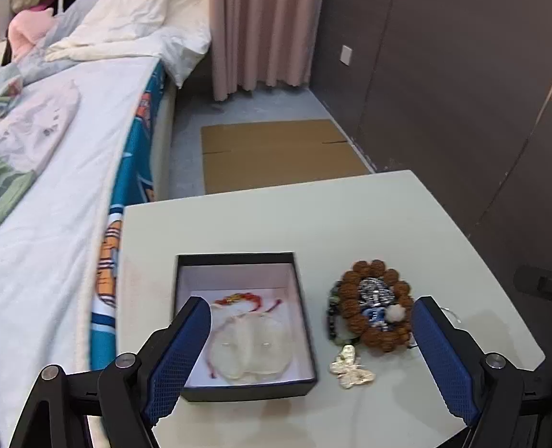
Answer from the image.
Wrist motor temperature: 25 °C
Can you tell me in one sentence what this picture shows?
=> A robot gripper reaches over a pale table holding an open box and some beaded jewelry, with a bed and a curtain in the background.
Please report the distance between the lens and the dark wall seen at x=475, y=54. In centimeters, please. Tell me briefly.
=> From the lens, the dark wall seen at x=475, y=54 is about 56.8 centimetres away.
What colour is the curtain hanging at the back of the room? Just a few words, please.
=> Dusty pink
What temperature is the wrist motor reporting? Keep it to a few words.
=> 25 °C
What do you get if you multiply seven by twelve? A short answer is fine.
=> Eighty-four
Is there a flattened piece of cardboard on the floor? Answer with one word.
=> Yes
